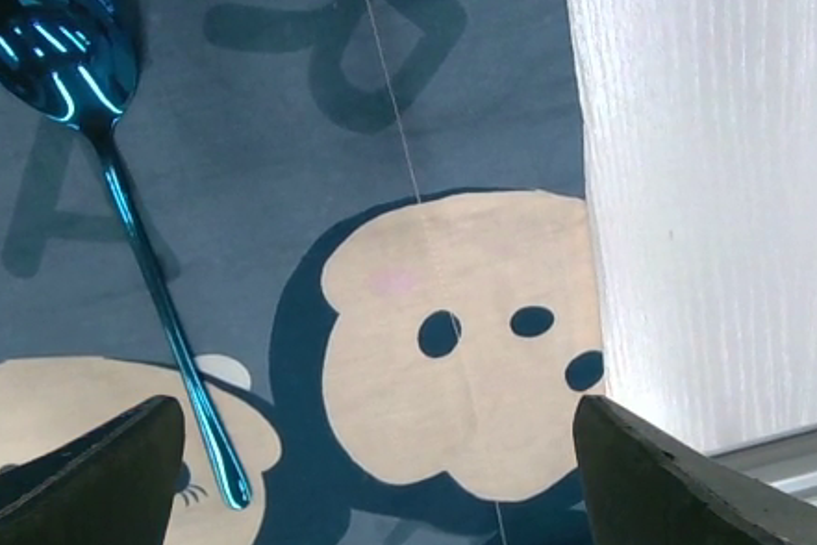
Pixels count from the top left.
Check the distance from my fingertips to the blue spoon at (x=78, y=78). 4.2 inches
